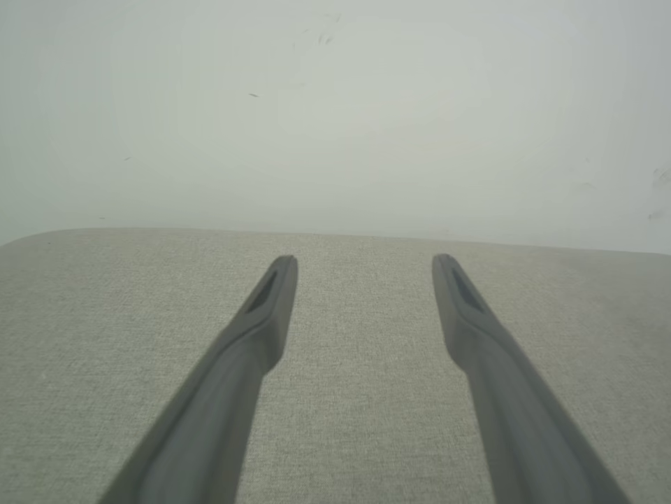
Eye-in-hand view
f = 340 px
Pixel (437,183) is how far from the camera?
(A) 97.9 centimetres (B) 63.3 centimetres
B
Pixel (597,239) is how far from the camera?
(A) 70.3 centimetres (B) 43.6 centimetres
A
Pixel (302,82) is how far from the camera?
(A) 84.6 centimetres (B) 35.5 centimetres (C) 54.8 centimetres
C
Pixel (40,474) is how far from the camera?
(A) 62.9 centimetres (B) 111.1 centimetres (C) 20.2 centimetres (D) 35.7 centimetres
C
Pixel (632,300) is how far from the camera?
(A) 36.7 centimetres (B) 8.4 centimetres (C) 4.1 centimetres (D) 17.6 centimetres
A
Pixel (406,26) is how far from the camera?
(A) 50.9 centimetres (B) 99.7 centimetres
A
